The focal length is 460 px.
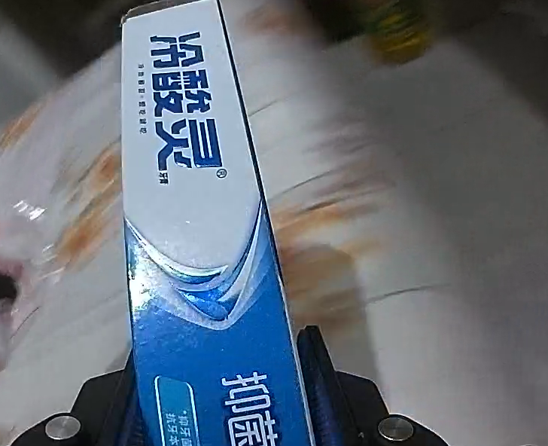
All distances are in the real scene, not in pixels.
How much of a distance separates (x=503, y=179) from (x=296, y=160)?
2.002 feet

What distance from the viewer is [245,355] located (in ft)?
0.30

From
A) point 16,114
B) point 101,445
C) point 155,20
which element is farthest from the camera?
point 16,114

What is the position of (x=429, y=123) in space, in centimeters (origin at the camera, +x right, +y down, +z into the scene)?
(34.8, -22.0, 97.3)

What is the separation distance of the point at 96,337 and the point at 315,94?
0.897ft

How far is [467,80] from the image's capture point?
0.99 m

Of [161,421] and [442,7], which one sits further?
[442,7]

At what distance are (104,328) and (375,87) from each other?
0.98 metres

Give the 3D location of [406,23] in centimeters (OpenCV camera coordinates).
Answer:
(33.4, -48.6, 102.9)

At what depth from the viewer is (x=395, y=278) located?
0.25 meters

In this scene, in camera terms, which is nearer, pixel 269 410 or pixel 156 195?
pixel 269 410

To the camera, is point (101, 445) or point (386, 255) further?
point (386, 255)

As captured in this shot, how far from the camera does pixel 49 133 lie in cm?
66.8

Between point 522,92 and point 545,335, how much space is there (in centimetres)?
55.6

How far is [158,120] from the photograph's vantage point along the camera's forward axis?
0.12 m

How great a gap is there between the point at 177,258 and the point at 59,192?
48.1 centimetres

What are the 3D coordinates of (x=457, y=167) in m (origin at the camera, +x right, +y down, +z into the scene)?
(0.366, -0.109, 0.866)

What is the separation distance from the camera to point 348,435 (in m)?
0.08

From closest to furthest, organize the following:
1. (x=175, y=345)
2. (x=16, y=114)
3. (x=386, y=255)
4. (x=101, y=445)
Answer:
(x=101, y=445), (x=175, y=345), (x=386, y=255), (x=16, y=114)

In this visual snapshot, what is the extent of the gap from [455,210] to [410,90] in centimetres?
38.9

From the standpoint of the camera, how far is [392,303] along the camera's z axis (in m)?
0.24

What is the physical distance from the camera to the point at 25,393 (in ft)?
1.09

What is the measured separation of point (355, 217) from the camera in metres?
0.29
